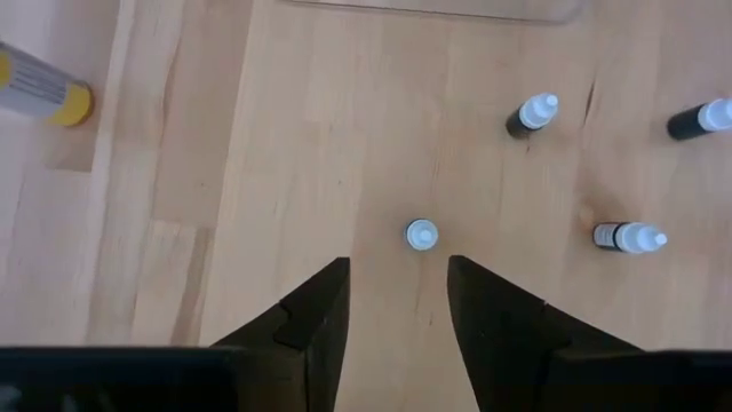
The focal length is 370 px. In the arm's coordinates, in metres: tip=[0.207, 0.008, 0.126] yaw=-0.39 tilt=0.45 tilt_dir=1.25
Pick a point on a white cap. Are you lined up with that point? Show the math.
White cap: at (540, 109)
Going straight down, the gripper lands at: (392, 259)
Gap right in the image ≈ 0.086 m
Gap up in the image ≈ 0.088 m
Image right, in the arm's axes = (cos(yaw), sin(yaw)) = (cos(-0.39), sin(-0.39)) = (0.925, -0.380)
Image up, in the arm's axes = (-sin(yaw), cos(yaw)) = (0.380, 0.925)
Move = gap right × image right + gap up × image up = 0.086 × (0.925, -0.380) + 0.088 × (0.380, 0.925) = (0.113, 0.049) m
New position = tip + move = (0.207, 0.008) + (0.113, 0.049) = (0.320, 0.057) m
Length of the move = √(0.113² + 0.049²) = 0.123 m
Lined up (within 0.02 m)? 0.123 ≥ 0.02, so no
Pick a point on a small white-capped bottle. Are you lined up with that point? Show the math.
Small white-capped bottle: at (634, 238)
Going straight down, the gripper lands at: (392, 259)
Gap right in the image ≈ 0.142 m
Gap up in the image ≈ 0.013 m
Image right, in the arm's axes = (cos(yaw), sin(yaw)) = (cos(-0.39), sin(-0.39)) = (0.925, -0.380)
Image up, in the arm's axes = (-sin(yaw), cos(yaw)) = (0.380, 0.925)
Move = gap right × image right + gap up × image up = 0.142 × (0.925, -0.380) + 0.013 × (0.380, 0.925) = (0.136, -0.042) m
New position = tip + move = (0.207, 0.008) + (0.136, -0.042) = (0.343, -0.034) m
Length of the move = √(0.136² + (-0.042)²) = 0.142 m
Lined up (within 0.02 m)? 0.142 ≥ 0.02, so no
